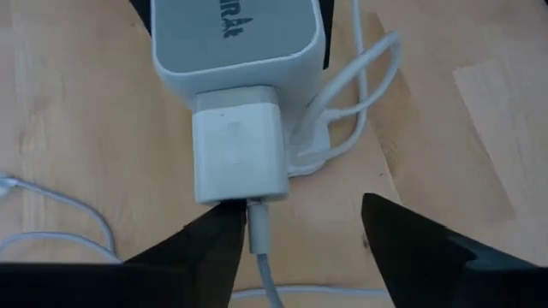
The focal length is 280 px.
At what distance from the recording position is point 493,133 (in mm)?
242

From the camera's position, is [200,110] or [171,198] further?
[171,198]

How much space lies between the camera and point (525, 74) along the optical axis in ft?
0.840

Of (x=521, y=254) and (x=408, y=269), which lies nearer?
(x=408, y=269)

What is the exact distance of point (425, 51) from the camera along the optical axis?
0.261m

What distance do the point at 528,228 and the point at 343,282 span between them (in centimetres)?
15.7

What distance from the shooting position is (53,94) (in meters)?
0.250

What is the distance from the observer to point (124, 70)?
10.10 inches

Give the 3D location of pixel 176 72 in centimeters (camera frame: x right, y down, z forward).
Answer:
(-3.3, -2.8, 9.1)

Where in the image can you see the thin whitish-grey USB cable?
(262, 259)

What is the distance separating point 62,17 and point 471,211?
0.416 meters

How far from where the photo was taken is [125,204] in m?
0.226

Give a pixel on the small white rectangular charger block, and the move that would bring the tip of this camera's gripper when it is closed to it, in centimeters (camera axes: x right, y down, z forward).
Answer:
(238, 154), offset (-2.2, -2.0, -2.0)

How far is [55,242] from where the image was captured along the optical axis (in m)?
0.218

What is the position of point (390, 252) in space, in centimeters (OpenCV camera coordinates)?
(3.5, 2.9, 8.4)

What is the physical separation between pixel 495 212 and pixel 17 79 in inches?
17.14

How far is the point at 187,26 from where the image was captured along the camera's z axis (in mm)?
97

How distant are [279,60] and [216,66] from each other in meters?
0.020

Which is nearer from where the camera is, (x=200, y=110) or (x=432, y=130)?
(x=200, y=110)
